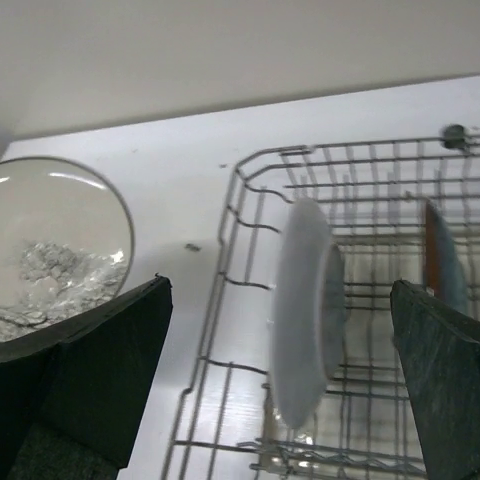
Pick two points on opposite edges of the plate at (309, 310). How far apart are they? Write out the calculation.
Physical span ≈ 19.0 cm
Opposite edges: (305, 421), (312, 201)
Span in pixels = √((312 - 305)² + (421 - 201)²) = 220 px
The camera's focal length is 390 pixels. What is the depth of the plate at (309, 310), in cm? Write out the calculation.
Distance = focal length · physical span / span in pixels = 390 · 19.0 / 220 = 33.7 cm
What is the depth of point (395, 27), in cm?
61.4
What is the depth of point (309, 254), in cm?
32.2
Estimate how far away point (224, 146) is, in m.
0.738
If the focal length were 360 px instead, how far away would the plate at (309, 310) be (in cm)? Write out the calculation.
Distance = focal length · physical span / span in pixels = 360 · 19.0 / 220 = 31.1 cm
